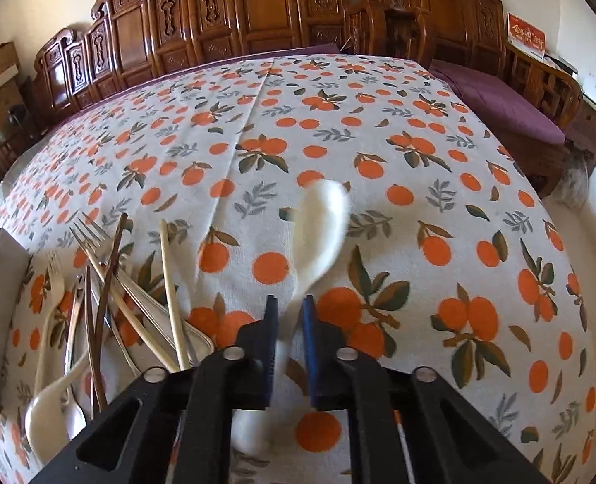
- nearer the camera, the surface at 283,60 or the white spoon @ 319,232: The white spoon @ 319,232
- far object the surface at 309,156 vs the surface at 403,337: The surface at 309,156
- Euclidean the surface at 388,146–the surface at 272,265: 6 inches
- the surface at 272,265 distance to camera: 6 inches
- lens-to-surface at 302,301 distance: 5 inches
